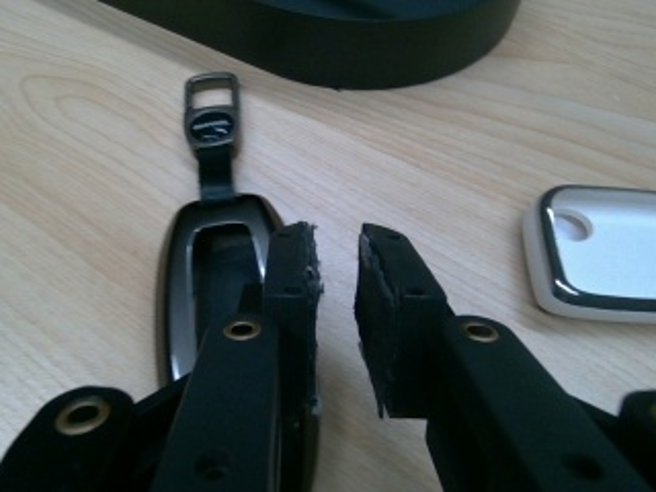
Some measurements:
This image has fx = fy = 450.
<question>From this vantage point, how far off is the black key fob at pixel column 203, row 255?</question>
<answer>12.3 cm</answer>
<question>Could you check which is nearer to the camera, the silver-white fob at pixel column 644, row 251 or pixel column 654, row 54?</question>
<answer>the silver-white fob at pixel column 644, row 251</answer>
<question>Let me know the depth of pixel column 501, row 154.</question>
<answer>16.5 cm</answer>
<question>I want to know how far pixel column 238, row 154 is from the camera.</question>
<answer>16.1 cm</answer>
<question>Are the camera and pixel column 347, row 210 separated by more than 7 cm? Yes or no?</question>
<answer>yes</answer>
